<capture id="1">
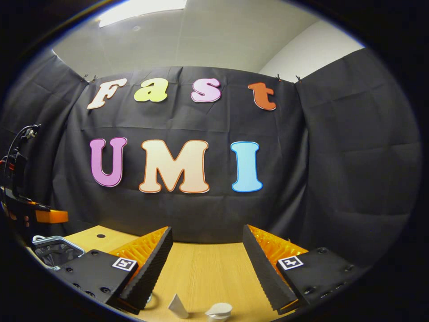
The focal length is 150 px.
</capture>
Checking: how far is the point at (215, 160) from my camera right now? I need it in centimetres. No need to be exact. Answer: 79 cm
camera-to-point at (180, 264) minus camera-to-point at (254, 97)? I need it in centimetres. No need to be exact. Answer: -45 cm
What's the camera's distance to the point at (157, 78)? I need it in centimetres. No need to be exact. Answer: 84 cm
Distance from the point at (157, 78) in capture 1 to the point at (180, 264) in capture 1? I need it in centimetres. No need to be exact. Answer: 132 cm
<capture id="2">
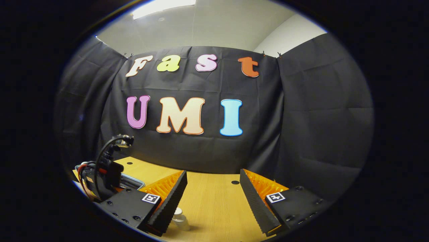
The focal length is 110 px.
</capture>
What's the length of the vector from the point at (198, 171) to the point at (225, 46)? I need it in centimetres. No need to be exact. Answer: 295 cm
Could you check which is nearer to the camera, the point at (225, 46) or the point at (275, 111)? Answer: the point at (275, 111)
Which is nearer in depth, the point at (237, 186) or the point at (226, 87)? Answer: the point at (237, 186)
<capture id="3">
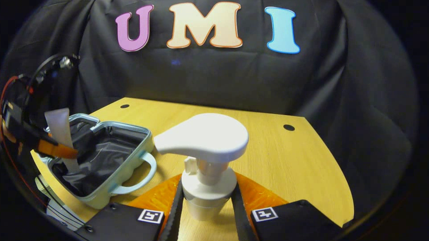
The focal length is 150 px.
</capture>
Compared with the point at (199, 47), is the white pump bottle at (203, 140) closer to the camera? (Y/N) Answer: Y
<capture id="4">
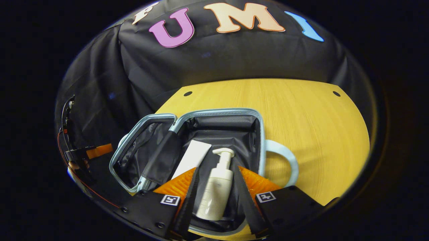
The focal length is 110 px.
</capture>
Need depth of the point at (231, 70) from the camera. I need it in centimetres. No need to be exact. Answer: 54 cm
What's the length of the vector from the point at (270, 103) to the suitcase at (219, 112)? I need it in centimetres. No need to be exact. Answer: 24 cm
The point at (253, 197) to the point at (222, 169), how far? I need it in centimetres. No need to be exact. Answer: 12 cm
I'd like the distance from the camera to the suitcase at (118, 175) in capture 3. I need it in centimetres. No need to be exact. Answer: 24 cm
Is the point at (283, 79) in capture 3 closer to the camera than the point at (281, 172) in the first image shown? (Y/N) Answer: Y
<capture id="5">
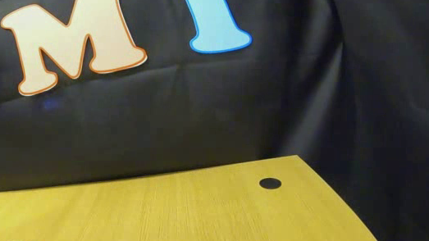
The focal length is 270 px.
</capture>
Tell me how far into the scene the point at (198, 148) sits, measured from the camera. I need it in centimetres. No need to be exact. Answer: 77 cm
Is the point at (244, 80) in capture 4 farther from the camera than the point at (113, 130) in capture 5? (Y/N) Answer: N
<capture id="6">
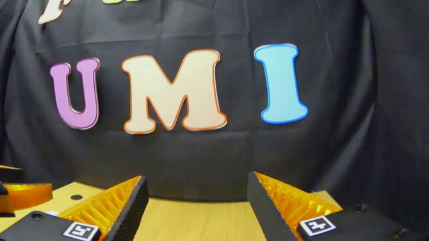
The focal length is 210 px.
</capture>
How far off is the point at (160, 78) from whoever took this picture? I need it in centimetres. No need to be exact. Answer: 71 cm
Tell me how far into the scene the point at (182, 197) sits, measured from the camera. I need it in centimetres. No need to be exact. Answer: 76 cm
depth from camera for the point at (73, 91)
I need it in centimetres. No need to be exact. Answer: 70 cm
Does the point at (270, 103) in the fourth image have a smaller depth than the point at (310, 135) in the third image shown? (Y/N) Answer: Y
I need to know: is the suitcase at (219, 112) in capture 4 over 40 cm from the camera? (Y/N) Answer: N
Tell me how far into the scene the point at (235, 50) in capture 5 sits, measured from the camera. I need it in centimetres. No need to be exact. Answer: 75 cm
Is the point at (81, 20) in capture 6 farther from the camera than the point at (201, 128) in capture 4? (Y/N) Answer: Y
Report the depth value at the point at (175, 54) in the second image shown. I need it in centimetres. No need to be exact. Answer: 85 cm
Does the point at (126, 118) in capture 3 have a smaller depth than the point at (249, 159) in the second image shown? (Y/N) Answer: Y
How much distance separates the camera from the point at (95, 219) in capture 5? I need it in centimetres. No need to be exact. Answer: 53 cm
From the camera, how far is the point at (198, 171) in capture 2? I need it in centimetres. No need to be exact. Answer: 79 cm
